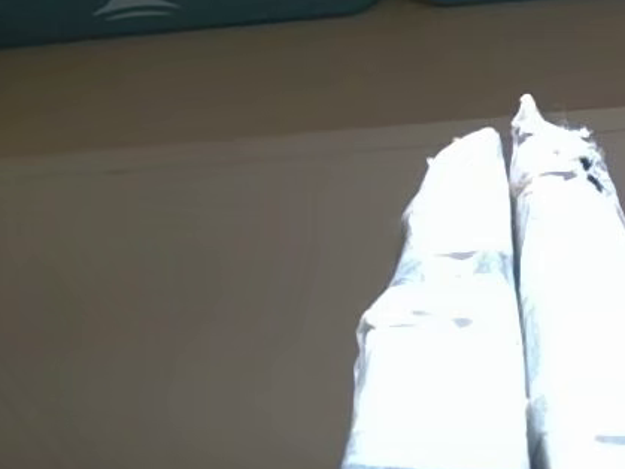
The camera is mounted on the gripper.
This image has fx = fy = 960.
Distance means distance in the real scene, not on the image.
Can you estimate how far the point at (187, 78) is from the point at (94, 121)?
0.050 metres
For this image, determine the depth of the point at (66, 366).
0.608 metres
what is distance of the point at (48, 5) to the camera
0.518 metres
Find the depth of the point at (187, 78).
0.492 metres
